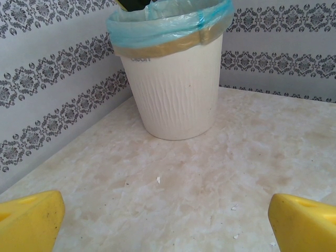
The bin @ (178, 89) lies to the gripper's right.
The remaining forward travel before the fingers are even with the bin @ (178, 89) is three hundred seventy-two millimetres.
